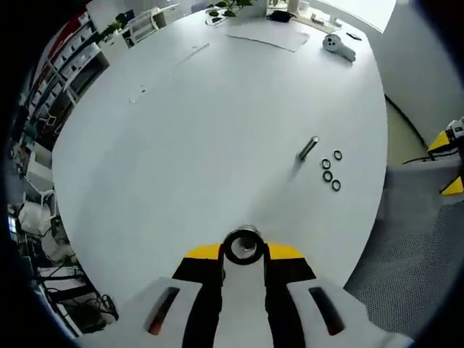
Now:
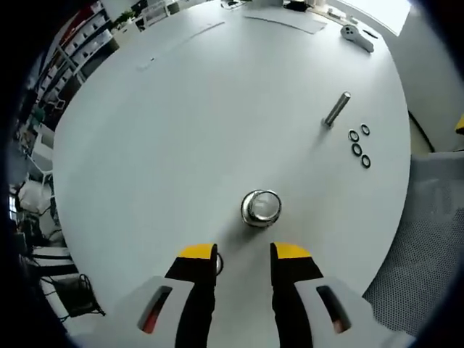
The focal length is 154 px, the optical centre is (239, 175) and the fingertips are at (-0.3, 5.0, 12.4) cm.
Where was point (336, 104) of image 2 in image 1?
[307, 145]
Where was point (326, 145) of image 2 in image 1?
[299, 177]
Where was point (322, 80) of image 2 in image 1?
[301, 109]
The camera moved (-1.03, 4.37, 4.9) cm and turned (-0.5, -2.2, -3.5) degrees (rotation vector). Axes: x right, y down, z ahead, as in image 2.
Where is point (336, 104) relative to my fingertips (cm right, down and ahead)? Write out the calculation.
Same point in image 1: (307, 145)
Lens distortion: too large to triangulate
Depth by eye ≈ 13.6 cm
Right of the camera ≈ 11.1 cm
Down from the camera ≈ -8.1 cm
From the fingertips = (right, down, depth) - fingertips = (11.1, -8.1, 13.6) - (-0.3, 5.0, 12.4) = (11.4, -13.1, 1.2) cm
Between the fingers? no
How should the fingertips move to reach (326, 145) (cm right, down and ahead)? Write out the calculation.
Same point in image 1: (299, 177)
Lens distortion: too large to triangulate
Depth by eye ≈ 16.6 cm
Right of the camera ≈ 10.8 cm
Down from the camera ≈ -3.8 cm
From the fingertips = (right, down, depth) - fingertips = (10.8, -3.8, 16.6) - (-0.3, 5.0, 12.4) = (11.1, -8.8, 4.2) cm
Between the fingers? no
